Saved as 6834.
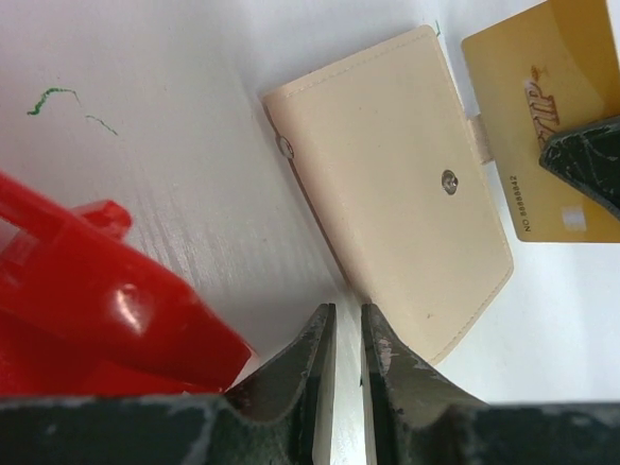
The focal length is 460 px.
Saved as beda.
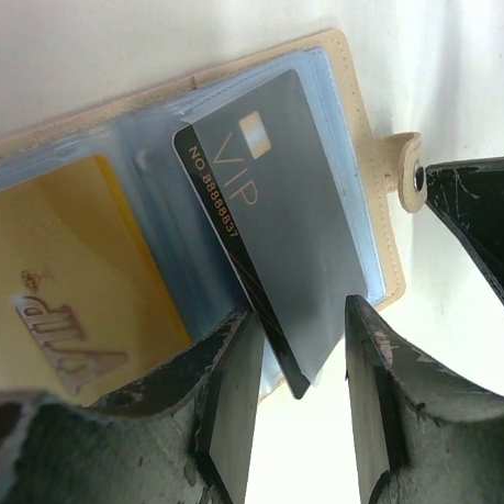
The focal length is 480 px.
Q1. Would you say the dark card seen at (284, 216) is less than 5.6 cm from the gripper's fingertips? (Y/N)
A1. Y

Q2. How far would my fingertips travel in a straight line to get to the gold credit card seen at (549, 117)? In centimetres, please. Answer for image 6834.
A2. 9.8

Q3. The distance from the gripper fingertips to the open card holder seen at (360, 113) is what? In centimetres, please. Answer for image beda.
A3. 7.2

